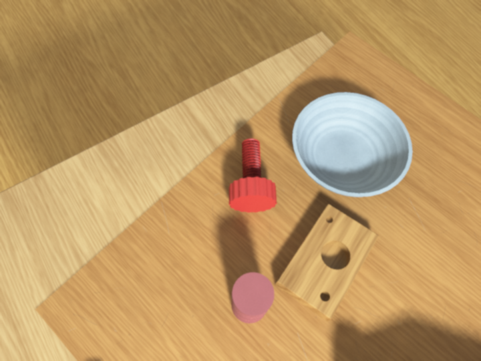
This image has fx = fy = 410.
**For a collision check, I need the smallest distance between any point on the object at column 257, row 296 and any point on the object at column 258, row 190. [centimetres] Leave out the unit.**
6.1

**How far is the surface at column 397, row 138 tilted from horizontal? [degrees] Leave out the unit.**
60

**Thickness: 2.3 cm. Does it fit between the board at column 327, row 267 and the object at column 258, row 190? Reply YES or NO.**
YES

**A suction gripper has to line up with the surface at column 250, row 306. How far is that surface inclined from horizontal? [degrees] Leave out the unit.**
0

